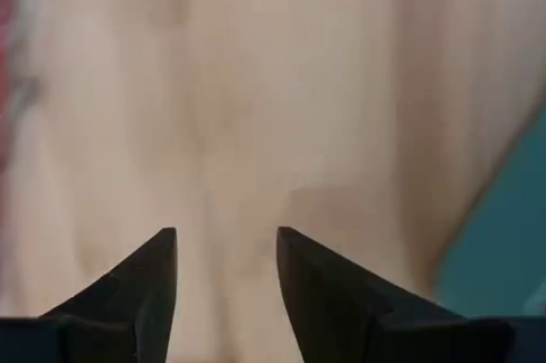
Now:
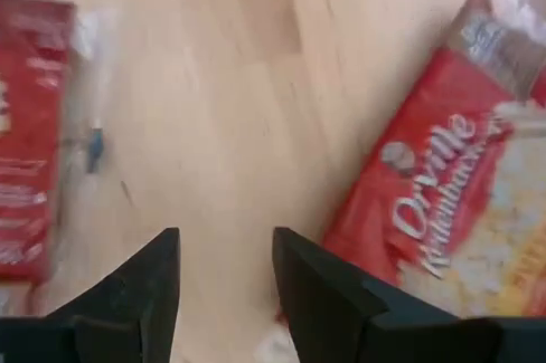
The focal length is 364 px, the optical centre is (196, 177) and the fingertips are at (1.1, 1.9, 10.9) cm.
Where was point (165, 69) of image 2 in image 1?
[82, 31]
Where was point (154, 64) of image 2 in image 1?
[74, 26]
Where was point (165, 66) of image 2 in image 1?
[82, 29]
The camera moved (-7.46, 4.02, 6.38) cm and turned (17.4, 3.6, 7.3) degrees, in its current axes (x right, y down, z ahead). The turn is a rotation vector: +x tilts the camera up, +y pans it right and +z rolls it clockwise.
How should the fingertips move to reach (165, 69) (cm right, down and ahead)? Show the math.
Match in image 1: (82, 31)
Lens distortion: small
Without the rotation = (82, 31) rotated by (-17.4, -3.6, -7.3) degrees = (54, 163)
Parallax in x = 54 - 165 = -111 px
Pixels from centre = 54 - 196 = -142 px
Depth = (focal length · move right - pixels from centre · move ahead) / parallax = (364 · (-7.46) - (-142) · 6.38) / (-111) = (-2715.44 - (-905.96)) / (-111) = -1809.48 / (-111) = 16.3 cm
Right of the camera = (x - centre x) · depth / focal length = (165 - 196) · 16.3 / 364 = -1.4 cm
Down from the camera = (y - centre y) · depth / focal length = (69 - 177) · 16.3 / 364 = -4.8 cm
Offset = (right, down, depth) - fingertips = (-1.4, -4.8, 16.3) - (1.1, 1.9, 10.9) = (-2.5, -6.7, 5.4) cm
If I closed now, would that point be between the fingertips? no
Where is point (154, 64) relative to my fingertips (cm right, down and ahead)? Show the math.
Match in image 1: (74, 26)
Lens distortion: small
Without the rotation = (74, 26) rotated by (-17.4, -3.6, -7.3) degrees = (47, 159)
Parallax in x = 47 - 154 = -107 px
Pixels from centre = 47 - 196 = -149 px
Depth = (focal length · move right - pixels from centre · move ahead) / parallax = (364 · (-7.46) - (-149) · 6.38) / (-107) = (-2715.44 - (-950.62)) / (-107) = -1764.82 / (-107) = 16.5 cm
Right of the camera = (x - centre x) · depth / focal length = (154 - 196) · 16.5 / 364 = -1.9 cm
Down from the camera = (y - centre y) · depth / focal length = (64 - 177) · 16.5 / 364 = -5.1 cm
Offset = (right, down, depth) - fingertips = (-1.9, -5.1, 16.5) - (1.1, 1.9, 10.9) = (-3.0, -7.0, 5.6) cm
If I closed now, would that point be between the fingertips? no
